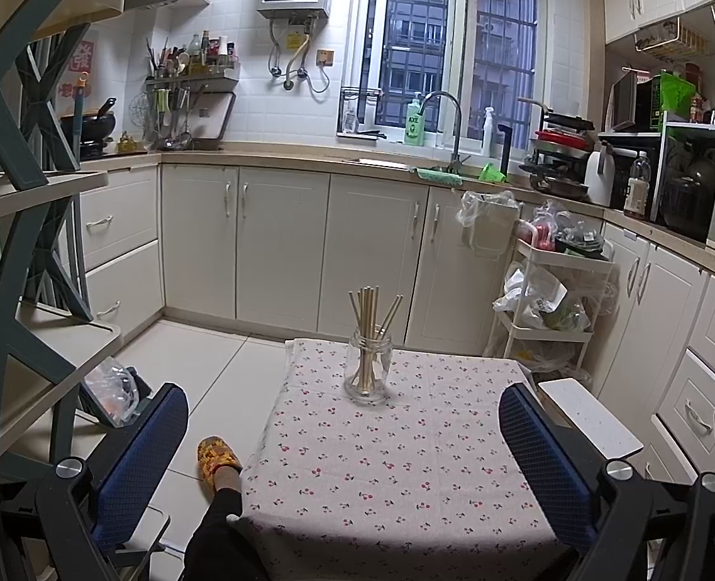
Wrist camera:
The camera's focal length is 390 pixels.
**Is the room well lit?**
Yes, the room is lit well enough to see most things clearly.

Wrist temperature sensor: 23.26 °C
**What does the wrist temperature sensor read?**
The wrist temperature sensor reads 23.26 °C.

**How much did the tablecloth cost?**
I can't tell the tablecloth's price from a photo.

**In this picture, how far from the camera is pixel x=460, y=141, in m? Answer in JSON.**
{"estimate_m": 1.913}

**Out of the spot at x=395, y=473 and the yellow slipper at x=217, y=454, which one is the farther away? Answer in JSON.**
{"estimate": "yellow slipper"}

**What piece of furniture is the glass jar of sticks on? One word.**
Table

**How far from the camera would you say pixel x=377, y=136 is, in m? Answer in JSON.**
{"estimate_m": 1.922}

